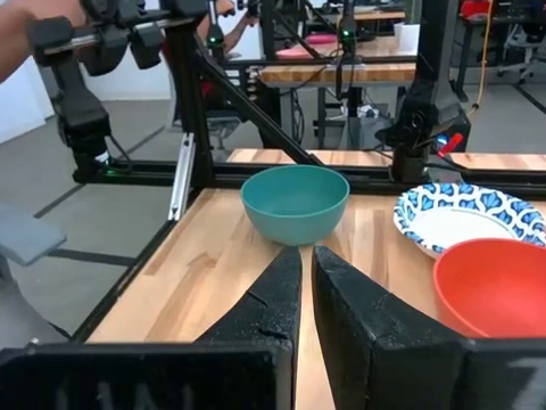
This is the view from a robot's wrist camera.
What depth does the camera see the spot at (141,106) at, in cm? ~465cm.
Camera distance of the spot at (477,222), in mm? ~512mm.
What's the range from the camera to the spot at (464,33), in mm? ~4001mm.
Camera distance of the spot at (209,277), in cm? ~48cm.
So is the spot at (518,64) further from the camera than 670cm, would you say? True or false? False.
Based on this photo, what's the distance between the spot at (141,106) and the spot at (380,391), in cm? ~505cm.
